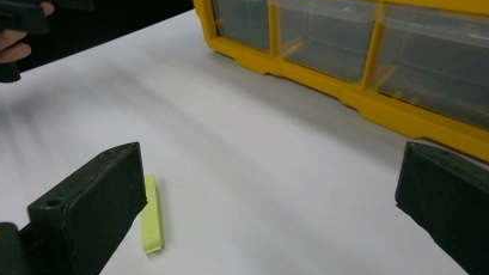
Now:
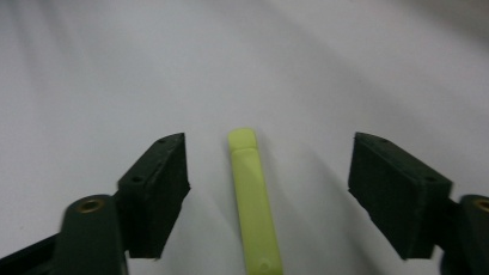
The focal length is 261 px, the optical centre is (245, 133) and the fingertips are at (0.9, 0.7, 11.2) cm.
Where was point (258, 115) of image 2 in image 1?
[160, 169]
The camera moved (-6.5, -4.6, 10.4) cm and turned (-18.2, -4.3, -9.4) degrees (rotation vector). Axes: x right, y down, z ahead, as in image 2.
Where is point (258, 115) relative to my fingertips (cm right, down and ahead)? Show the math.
In image 1: (160, 169)
Lens distortion: small
With the camera's turn undone = (160, 169) rotated by (18.2, 4.3, 9.4) degrees = (182, 73)
Shift in x = 182 - 258 = -76 px
Pixels from centre = 182 - 245 = -63 px
Depth = (focal length * move right - pixels from centre * move ahead) / shift = (261 * (-6.5) - (-63) * 10.4) / (-76) = (-1696.5 - (-655.2)) / (-76) = -1041.3 / (-76) = 13.7 cm
Right of the camera = (x - centre x) * depth / focal length = (258 - 245) * 13.7 / 261 = 0.7 cm
Down from the camera = (y - centre y) * depth / focal length = (115 - 133) * 13.7 / 261 = -0.9 cm
From the fingertips = (right, down, depth) - fingertips = (0.7, -0.9, 13.7) - (0.9, 0.7, 11.2) = (-0.2, -1.6, 2.5) cm
Between the fingers? no
